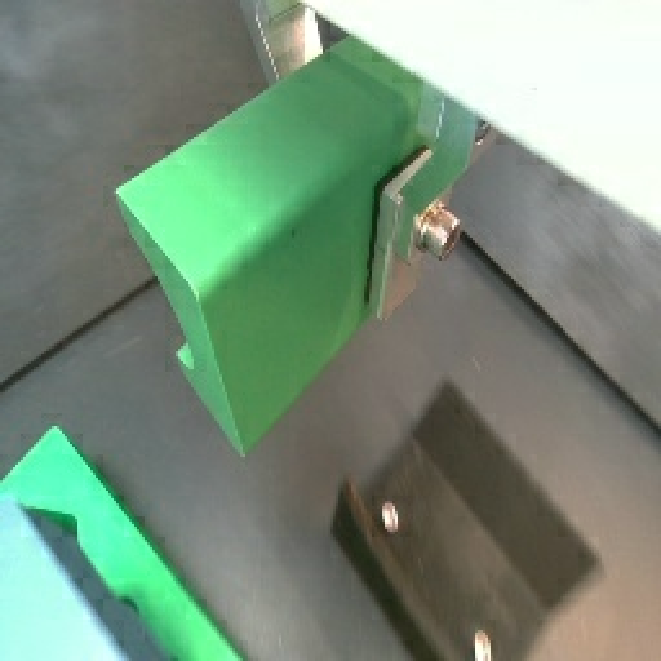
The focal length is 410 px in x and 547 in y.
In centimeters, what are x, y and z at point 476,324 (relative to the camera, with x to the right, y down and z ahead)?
(13.0, -0.6, 34.1)

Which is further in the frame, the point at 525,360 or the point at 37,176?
the point at 525,360

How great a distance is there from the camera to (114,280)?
319mm

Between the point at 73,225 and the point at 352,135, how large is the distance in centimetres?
27.4

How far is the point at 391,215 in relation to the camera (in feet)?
0.386

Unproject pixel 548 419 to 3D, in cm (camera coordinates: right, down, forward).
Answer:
(17.3, 5.0, 30.8)

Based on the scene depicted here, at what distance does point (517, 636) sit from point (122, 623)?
22.3 cm

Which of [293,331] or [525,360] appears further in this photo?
[525,360]

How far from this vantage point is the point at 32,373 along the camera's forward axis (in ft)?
0.986

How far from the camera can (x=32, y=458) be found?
22.6 centimetres

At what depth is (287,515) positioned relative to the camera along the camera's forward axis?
26.9cm

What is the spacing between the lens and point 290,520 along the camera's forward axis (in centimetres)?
26.8

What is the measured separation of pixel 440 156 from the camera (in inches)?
4.79

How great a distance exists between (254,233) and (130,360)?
0.839 feet

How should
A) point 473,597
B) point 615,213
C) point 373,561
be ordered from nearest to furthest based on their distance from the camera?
point 373,561 < point 473,597 < point 615,213

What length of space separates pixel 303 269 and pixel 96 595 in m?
0.101

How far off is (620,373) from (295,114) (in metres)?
0.320

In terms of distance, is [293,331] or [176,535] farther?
[176,535]

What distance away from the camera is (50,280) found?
296 mm

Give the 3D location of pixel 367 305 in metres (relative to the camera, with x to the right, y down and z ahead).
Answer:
(0.017, -0.008, 0.154)

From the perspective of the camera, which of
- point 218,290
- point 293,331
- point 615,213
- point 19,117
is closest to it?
point 218,290

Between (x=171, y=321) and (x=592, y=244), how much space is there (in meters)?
0.342

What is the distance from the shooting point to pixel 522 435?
0.302m
